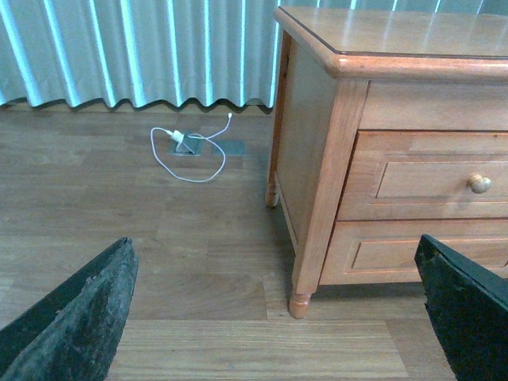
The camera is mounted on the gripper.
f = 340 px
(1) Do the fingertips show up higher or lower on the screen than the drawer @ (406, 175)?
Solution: lower
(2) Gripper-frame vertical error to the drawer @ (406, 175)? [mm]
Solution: down 150 mm
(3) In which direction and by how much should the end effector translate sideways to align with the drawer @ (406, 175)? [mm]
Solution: right 219 mm
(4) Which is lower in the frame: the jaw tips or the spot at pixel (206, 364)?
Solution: the spot at pixel (206, 364)
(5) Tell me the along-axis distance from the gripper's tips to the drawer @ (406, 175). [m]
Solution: roughly 0.33 m
